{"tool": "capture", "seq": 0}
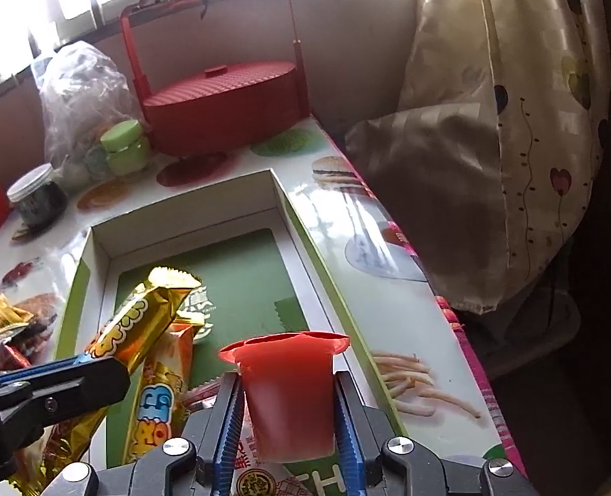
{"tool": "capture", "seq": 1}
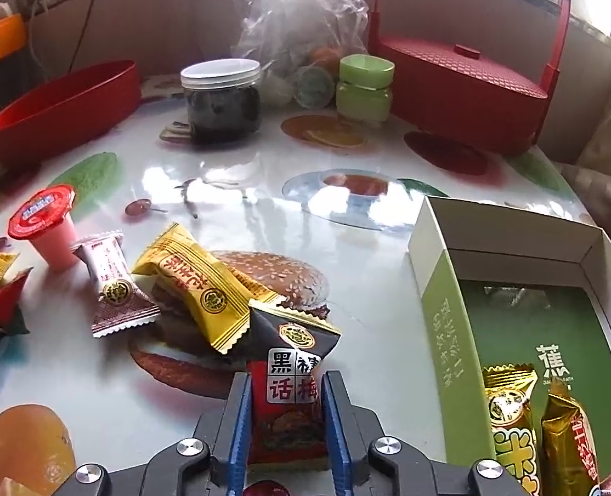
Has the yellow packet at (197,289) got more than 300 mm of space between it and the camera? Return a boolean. False
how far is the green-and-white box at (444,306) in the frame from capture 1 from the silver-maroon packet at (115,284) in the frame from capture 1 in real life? 149 mm.
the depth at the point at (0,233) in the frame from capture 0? 348 mm.
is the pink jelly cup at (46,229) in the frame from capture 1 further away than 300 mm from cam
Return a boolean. False
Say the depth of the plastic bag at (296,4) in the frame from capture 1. 286 mm.
